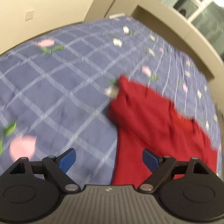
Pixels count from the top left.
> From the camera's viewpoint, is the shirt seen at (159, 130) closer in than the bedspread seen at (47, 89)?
No
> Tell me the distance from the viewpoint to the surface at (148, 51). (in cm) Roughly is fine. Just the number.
57
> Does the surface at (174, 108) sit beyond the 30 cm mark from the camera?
Yes
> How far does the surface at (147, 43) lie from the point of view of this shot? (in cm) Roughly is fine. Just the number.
64
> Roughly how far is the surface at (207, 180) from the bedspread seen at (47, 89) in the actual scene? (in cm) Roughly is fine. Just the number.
26
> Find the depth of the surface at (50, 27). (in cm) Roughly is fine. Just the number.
102
